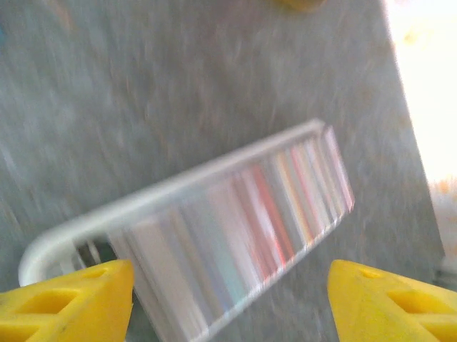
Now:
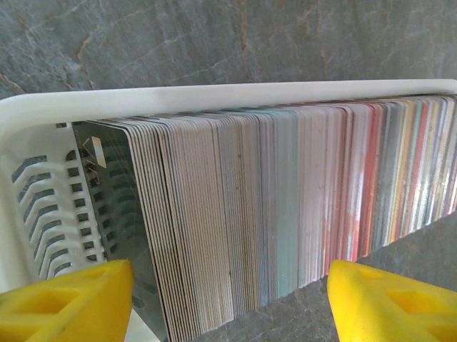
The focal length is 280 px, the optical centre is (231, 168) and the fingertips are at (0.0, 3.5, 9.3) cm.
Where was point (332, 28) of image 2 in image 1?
[222, 114]
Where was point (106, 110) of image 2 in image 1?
[93, 226]
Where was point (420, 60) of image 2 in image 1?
[297, 109]
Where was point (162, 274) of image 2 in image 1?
[147, 305]
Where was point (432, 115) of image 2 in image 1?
[300, 153]
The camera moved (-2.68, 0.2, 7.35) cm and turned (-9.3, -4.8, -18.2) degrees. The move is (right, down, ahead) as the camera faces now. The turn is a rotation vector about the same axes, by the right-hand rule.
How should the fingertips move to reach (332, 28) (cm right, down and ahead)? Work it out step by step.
Match in image 1: (222, 114)
Lens distortion: small
Without the rotation = (222, 114) rotated by (9.3, 4.8, 18.2) degrees = (271, 69)
Shift in x = 271 - 332 = -61 px
Pixels from centre = 271 - 231 = 40 px
Depth = (focal length × move right - pixels from centre × move ahead) / shift = (280 × (-2.68) - 40 × 7.35) / (-61) = (-750.4 - 294) / (-61) = -1044.4 / (-61) = 17.1 cm
Right of the camera = (x - centre x) × depth / focal length = (332 - 231) × 17.1 / 280 = 6.2 cm
Down from the camera = (y - centre y) × depth / focal length = (28 - 168) × 17.1 / 280 = -8.6 cm
Offset = (right, down, depth) - fingertips = (6.2, -8.6, 17.1) - (0.0, 3.5, 9.3) = (6.2, -12.1, 7.8) cm
If I closed now, would that point be between the fingertips? no
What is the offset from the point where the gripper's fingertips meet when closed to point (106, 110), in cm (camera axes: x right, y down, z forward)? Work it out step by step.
Match in image 1: (93, 226)
Lens distortion: small
Without the rotation = (93, 226) rotated by (9.3, 4.8, 18.2) degrees = (118, 139)
Shift in y = 139 - 110 = 29 px
Pixels from centre = 139 - 168 = -29 px
Depth = (focal length × move down - pixels from centre × move ahead) / shift = (280 × 0.2 - (-29) × 7.35) / 29 = (56 - (-213.15)) / 29 = 269.15 / 29 = 9.3 cm
Right of the camera = (x - centre x) × depth / focal length = (106 - 231) × 9.3 / 280 = -4.2 cm
Down from the camera = (y - centre y) × depth / focal length = (110 - 168) × 9.3 / 280 = -1.9 cm
Offset = (right, down, depth) - fingertips = (-4.2, -1.9, 9.3) - (0.0, 3.5, 9.3) = (-4.2, -5.4, 0.0) cm
If I closed now, would that point be between the fingertips? no
